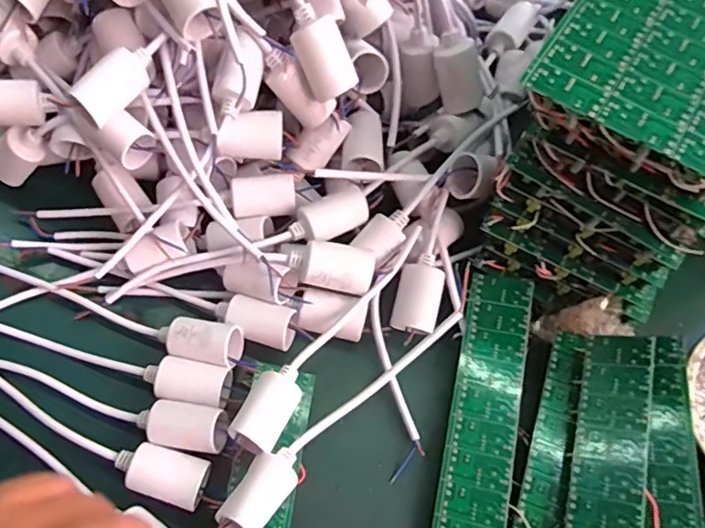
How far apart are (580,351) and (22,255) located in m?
0.389

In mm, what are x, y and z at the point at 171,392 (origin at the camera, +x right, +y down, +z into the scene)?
(-111, 78, 318)

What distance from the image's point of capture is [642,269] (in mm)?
367

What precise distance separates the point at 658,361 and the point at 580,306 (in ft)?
0.179

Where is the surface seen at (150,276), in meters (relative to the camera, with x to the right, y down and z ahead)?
(-0.138, 0.008, 0.360)

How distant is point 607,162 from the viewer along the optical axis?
1.063ft

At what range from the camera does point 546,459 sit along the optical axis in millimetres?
340

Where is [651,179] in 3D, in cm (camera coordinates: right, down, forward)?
(15.5, -4.3, 32.1)

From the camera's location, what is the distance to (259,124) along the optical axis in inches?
14.41

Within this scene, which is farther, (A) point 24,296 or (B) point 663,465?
(A) point 24,296

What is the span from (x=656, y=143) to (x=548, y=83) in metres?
0.054

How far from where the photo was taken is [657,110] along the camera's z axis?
0.924 ft

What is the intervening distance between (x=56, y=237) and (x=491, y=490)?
342 millimetres

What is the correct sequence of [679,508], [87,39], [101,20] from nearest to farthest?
[679,508] → [101,20] → [87,39]

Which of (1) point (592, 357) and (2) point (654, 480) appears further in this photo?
(1) point (592, 357)

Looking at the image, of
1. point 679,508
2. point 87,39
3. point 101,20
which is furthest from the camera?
point 87,39

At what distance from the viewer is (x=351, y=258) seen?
1.173ft

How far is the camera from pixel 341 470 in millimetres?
331

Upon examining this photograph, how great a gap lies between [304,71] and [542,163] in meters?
0.155

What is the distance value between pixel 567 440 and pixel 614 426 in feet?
0.089

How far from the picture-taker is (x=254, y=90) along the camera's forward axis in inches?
14.37

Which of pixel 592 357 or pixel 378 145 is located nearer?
pixel 592 357

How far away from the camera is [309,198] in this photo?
387 millimetres
